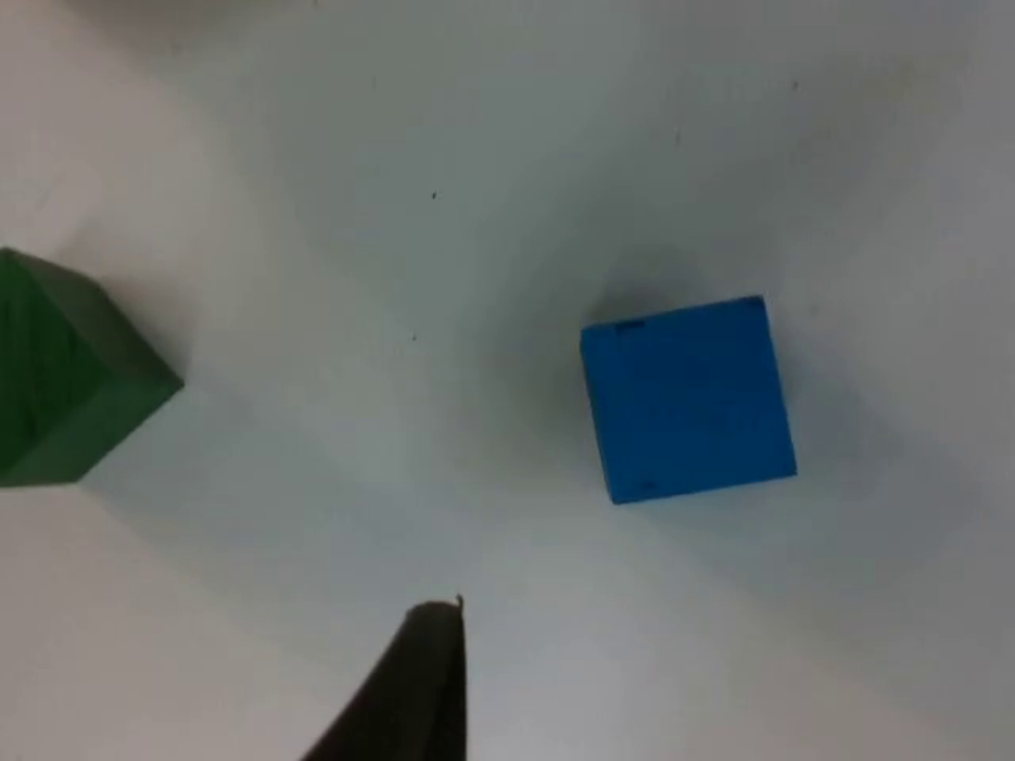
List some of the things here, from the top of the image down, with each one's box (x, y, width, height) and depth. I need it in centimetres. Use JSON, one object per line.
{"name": "green block", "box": [0, 249, 182, 238], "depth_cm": 27.0}
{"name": "blue cube", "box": [580, 296, 216, 208], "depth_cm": 25.9}

